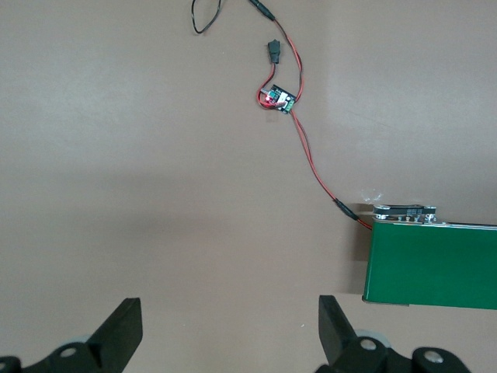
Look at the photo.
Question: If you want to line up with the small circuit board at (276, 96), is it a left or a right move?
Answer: Right, no doubt.

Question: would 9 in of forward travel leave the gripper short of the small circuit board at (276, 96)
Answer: Yes.

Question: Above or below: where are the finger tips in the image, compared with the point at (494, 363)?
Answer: In the image, the finger tips are above the point at (494, 363).

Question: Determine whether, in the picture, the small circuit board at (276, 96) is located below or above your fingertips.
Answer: The small circuit board at (276, 96) appears above the fingertips in the picture.

